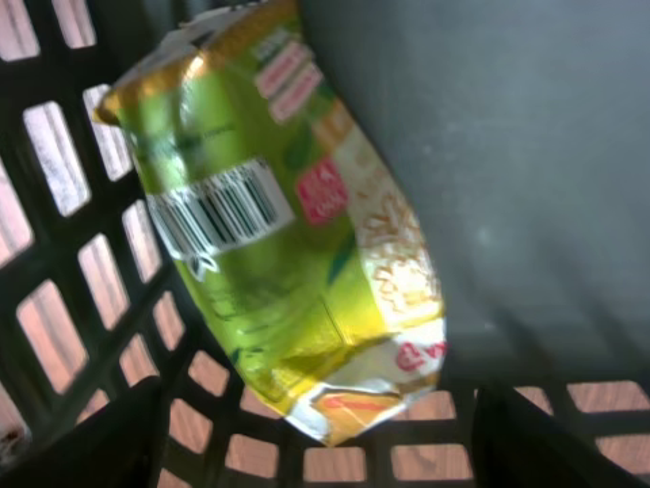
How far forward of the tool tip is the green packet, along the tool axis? 2.9 centimeters or so.
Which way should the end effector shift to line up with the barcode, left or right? Left!
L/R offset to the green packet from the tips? Around 0.6 centimeters left.
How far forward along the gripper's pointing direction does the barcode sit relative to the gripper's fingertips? The barcode: 2.4 centimeters.
